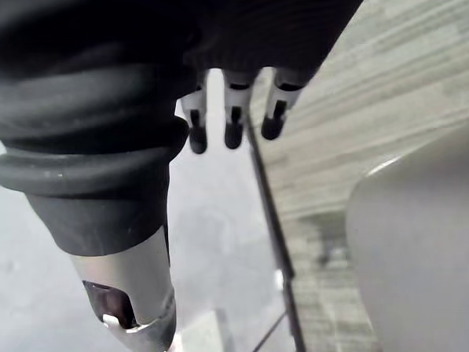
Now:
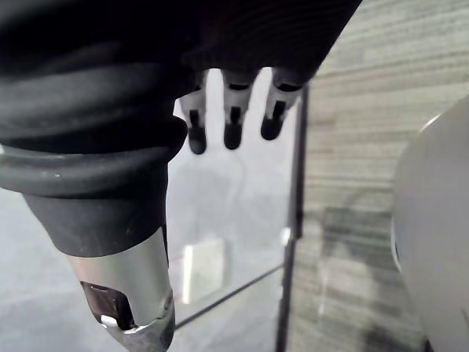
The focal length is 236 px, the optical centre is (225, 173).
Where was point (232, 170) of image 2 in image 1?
[205, 233]
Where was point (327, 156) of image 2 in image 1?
[292, 190]
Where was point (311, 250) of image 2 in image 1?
[308, 286]
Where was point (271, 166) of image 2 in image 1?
[243, 216]
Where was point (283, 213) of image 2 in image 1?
[269, 257]
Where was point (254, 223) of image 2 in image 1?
[243, 279]
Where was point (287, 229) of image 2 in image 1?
[278, 272]
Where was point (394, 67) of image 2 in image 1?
[322, 101]
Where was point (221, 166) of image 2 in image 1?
[191, 233]
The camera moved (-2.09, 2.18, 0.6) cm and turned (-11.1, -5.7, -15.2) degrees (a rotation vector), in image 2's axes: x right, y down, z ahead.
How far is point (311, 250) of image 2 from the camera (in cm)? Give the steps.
Same point in image 1: (308, 286)
Lens distortion: small
With the camera's turn undone = (308, 286) rotated by (11.1, 5.7, 15.2) degrees = (302, 257)
Parallax in x = 302 - 311 = -9 px, too small to triangulate
Depth ~ 59.8 cm
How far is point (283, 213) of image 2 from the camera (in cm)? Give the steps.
Same point in image 1: (269, 257)
Lens distortion: small
With the camera's turn undone = (269, 257) rotated by (11.1, 5.7, 15.2) degrees = (274, 221)
Parallax in x = 274 - 283 = -9 px, too small to triangulate
Depth ~ 56.6 cm
